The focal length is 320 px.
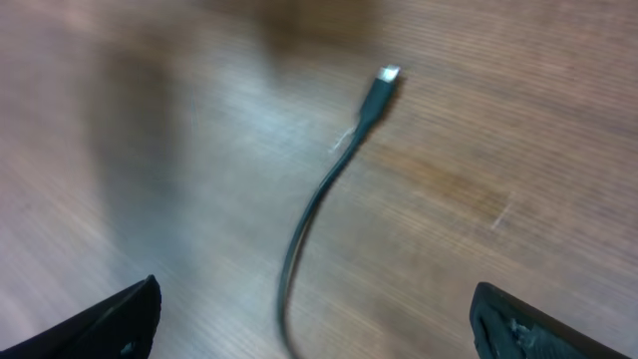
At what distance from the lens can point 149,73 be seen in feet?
0.78

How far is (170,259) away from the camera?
0.23 metres

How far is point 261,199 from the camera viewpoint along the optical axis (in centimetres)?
20.0

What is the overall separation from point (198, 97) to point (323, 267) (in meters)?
0.14

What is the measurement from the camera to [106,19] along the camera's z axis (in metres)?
0.26

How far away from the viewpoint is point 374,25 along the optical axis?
0.18 meters

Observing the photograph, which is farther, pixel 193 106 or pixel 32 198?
pixel 32 198

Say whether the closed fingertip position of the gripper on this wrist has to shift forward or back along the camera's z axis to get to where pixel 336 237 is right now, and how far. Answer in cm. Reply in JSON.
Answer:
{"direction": "forward", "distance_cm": 8.8}

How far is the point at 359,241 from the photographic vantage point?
0.18 m

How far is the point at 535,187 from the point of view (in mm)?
148

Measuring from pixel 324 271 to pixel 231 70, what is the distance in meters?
0.14

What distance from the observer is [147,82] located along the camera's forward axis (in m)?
0.24

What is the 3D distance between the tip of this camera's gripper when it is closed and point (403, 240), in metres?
0.09

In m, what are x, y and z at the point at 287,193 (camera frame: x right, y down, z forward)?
(-0.017, 0.009, 0.194)

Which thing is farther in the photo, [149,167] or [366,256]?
[149,167]

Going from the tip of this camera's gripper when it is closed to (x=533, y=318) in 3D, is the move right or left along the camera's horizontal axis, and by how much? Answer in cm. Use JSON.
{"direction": "right", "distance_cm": 4.8}

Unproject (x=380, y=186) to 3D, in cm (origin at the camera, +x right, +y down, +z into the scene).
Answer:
(3.5, 0.4, 17.4)

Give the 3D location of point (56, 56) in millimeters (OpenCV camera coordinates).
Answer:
(-225, -106, 277)

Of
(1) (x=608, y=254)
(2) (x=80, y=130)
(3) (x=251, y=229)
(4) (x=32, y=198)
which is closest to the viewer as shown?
(1) (x=608, y=254)

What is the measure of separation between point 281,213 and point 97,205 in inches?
6.43

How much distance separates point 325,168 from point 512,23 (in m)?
0.12

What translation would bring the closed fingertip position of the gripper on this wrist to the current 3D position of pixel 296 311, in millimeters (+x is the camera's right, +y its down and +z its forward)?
(-11, 43, 95)

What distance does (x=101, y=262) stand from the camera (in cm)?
25.1

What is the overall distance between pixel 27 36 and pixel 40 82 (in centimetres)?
4.9

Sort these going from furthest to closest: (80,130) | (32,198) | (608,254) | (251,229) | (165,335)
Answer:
(32,198), (80,130), (165,335), (251,229), (608,254)

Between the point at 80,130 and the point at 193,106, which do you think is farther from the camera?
the point at 80,130

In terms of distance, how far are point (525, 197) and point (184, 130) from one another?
8.16 inches
